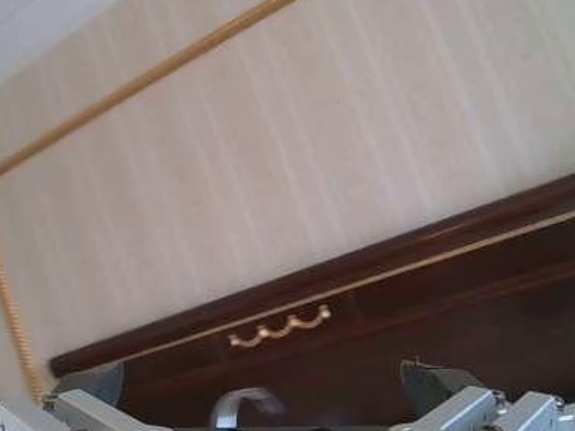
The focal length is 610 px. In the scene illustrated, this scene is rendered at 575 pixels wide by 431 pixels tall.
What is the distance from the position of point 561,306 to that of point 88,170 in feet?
5.245

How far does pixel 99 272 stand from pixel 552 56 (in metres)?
1.617

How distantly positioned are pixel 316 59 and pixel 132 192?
2.613 feet

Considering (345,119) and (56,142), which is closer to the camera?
(345,119)

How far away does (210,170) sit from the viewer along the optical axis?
2.005m

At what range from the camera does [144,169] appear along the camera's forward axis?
210.7cm

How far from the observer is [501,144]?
166.1 cm

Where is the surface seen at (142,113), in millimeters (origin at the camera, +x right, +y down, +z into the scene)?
(-504, -355, 2093)

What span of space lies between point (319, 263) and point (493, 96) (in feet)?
2.180

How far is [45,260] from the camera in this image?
7.632 feet

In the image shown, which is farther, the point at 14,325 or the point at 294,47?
the point at 14,325

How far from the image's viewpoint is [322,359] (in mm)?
1851

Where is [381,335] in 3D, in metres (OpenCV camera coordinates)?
(0.265, 0.347, 1.773)

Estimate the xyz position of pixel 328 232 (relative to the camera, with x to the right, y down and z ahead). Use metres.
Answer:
(0.120, 0.052, 1.863)

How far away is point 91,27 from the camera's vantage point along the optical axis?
2155mm

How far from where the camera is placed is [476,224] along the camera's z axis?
1.642 m

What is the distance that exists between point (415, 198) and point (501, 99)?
34.0 centimetres

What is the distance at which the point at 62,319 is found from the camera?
2313 millimetres

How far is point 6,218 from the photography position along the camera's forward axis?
2390 millimetres

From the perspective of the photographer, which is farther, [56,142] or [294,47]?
[56,142]

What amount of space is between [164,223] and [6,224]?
2.552 feet
